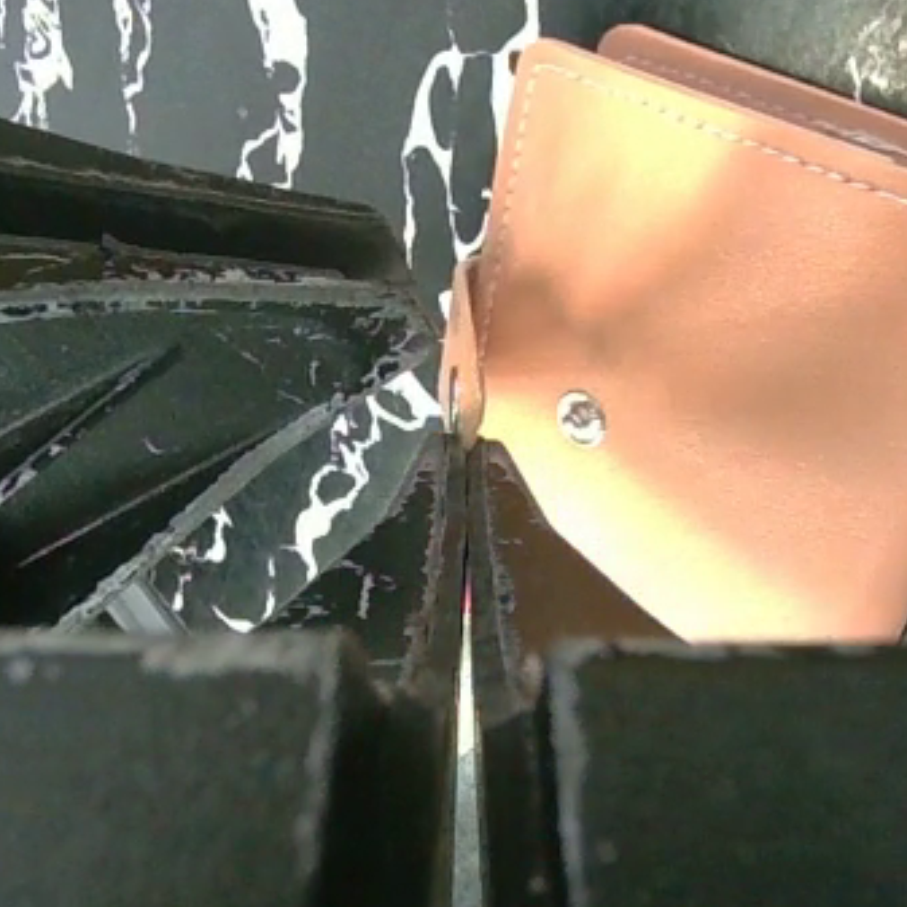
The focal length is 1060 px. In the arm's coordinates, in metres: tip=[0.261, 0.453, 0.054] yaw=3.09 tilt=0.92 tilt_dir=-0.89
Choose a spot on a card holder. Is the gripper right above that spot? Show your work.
Card holder: at (768, 378)
Spot straight below the gripper: (533, 445)
Gap right in the image ~ 0.035 m
Gap up in the image ~ 0.016 m
Image right, in the arm's axes = (cos(yaw), sin(yaw)) = (cos(3.09), sin(3.09)) = (-0.999, 0.052)
Image up, in the arm's axes = (-sin(yaw), cos(yaw)) = (-0.052, -0.999)
Move = gap right * image right + gap up * image up = 0.035 * (-0.999, 0.052) + 0.016 * (-0.052, -0.999) = (-0.036, -0.014) m
Goal = tip + move = (0.261, 0.453) + (-0.036, -0.014) = (0.225, 0.439) m
Length of the move = sqrt((-0.036)**2 + (-0.014)**2) = 0.039 m
Lined up (within 0.02 m)? 0.039 >= 0.02, so no
